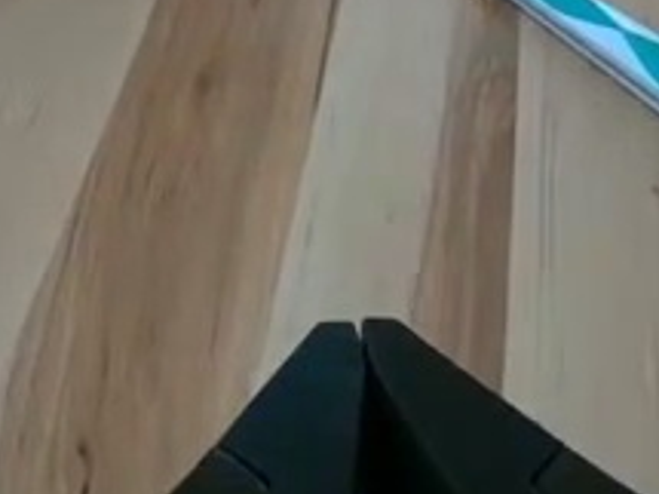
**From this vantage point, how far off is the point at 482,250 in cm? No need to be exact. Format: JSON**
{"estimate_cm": 20}

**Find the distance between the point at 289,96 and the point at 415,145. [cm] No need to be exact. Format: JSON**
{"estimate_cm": 3}

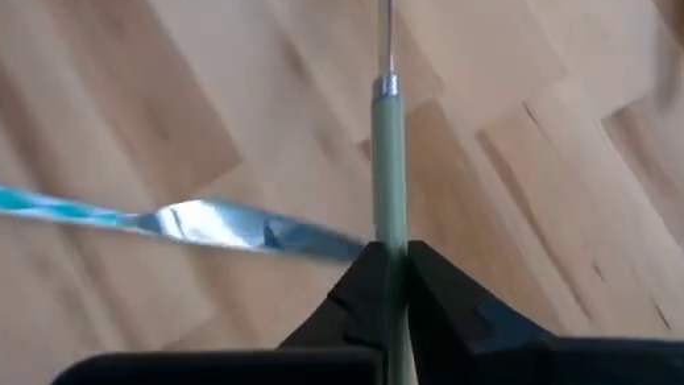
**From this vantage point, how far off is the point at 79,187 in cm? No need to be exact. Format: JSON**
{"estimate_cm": 19}

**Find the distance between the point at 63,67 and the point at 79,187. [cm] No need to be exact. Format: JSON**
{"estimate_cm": 5}

